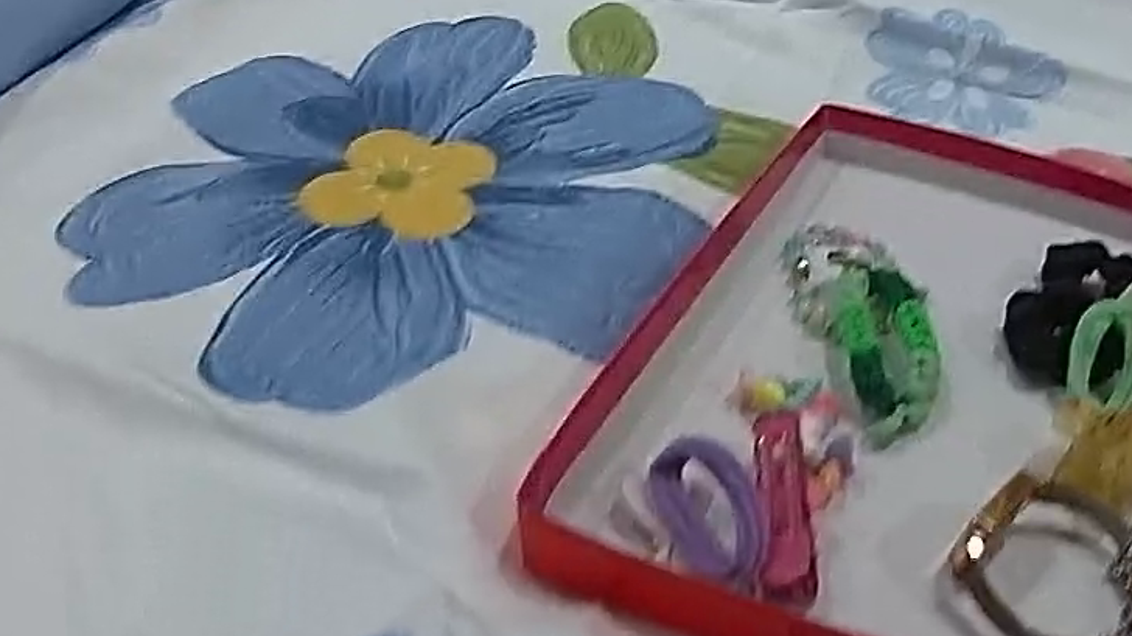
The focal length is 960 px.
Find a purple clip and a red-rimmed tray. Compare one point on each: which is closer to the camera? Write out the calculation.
Purple clip: at (683, 513), depth ≈ 26.7 cm
Red-rimmed tray: at (967, 220), depth ≈ 41.8 cm
Comparison: 26.7 < 41.8
Closer: purple clip
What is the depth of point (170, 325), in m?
0.309
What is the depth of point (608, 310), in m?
0.337
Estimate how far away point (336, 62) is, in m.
0.443
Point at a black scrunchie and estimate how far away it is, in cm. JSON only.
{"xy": [1081, 276], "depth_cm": 36.8}
